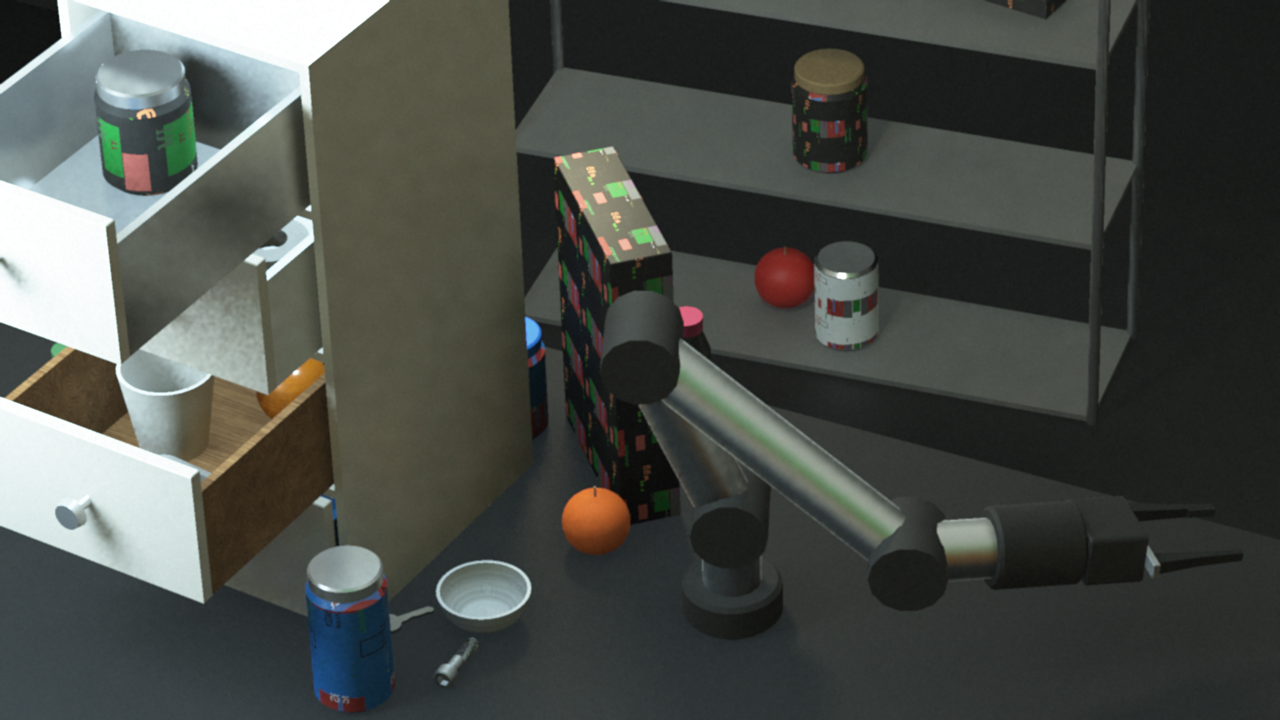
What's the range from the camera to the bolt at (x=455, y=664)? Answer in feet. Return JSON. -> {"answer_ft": 13.5}
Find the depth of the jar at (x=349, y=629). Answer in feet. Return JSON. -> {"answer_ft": 13.3}
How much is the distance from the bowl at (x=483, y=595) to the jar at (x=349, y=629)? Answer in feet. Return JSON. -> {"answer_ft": 0.7}
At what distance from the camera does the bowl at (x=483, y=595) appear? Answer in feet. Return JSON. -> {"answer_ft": 13.8}
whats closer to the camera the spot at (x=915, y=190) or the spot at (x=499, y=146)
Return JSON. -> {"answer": "spot at (x=499, y=146)"}
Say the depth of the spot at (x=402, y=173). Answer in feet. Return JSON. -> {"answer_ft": 13.2}
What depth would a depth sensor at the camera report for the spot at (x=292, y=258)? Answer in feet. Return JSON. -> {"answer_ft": 12.9}
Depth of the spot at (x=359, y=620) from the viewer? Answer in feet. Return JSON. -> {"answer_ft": 13.2}
